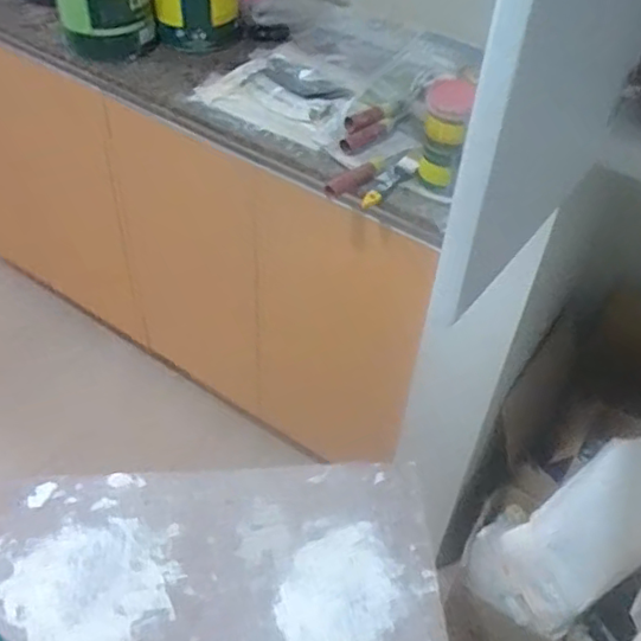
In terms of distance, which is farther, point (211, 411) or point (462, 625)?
point (211, 411)

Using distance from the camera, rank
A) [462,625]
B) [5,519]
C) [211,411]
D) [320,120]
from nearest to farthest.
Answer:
[5,519]
[320,120]
[462,625]
[211,411]

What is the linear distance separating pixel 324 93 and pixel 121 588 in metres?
0.800

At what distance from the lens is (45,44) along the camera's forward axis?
1.254 m

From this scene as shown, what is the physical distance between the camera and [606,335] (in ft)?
4.963

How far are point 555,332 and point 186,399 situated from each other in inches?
39.54

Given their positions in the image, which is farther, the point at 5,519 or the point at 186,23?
the point at 186,23

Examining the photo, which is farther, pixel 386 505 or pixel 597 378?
pixel 597 378

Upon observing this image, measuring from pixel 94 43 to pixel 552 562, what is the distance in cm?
120.6

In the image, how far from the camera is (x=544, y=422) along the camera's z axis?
5.369ft

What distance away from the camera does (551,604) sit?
1.229m

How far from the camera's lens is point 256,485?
1.032 m

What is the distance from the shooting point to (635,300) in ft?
4.786

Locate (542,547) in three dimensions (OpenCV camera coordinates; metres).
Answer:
(0.393, 0.402, 1.236)

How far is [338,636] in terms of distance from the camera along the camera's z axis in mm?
899

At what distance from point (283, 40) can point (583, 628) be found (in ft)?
3.973

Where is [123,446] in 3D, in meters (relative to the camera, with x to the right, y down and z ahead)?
(-0.527, 0.337, 1.942)

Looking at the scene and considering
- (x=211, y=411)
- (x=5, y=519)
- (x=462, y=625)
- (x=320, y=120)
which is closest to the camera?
(x=5, y=519)

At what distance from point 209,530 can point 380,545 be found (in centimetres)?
23.6

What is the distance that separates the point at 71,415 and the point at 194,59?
3.772 feet

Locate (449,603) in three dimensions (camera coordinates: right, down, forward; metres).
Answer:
(0.267, 0.581, 1.451)

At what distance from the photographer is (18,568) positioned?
3.021ft

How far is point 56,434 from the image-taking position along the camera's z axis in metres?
1.989
